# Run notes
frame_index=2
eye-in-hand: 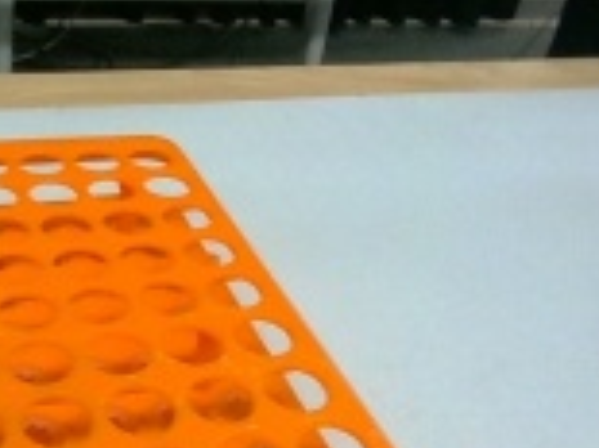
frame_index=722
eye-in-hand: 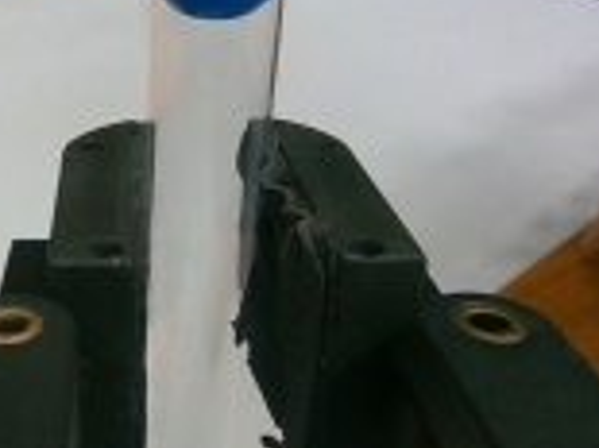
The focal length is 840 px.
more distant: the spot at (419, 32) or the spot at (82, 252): The spot at (419, 32).
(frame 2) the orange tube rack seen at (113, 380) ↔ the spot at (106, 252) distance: 62 millimeters.
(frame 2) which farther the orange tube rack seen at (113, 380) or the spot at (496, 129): The spot at (496, 129).
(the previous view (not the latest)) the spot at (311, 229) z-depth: 410 millimeters.
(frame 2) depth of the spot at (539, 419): 330 millimeters.
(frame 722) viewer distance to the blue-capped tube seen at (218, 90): 71 millimeters.
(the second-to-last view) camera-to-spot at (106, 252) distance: 278 millimeters.
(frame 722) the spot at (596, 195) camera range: 398 millimeters.
